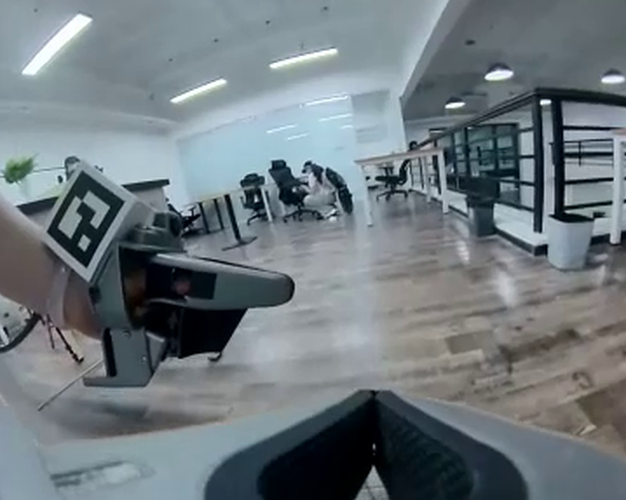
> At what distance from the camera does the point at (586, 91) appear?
0.943m.
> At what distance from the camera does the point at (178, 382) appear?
1.017m.
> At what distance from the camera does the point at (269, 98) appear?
5.197m.
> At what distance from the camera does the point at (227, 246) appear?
3.751m.
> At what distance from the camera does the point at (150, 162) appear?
5.444m.
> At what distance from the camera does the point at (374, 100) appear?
4.847m.
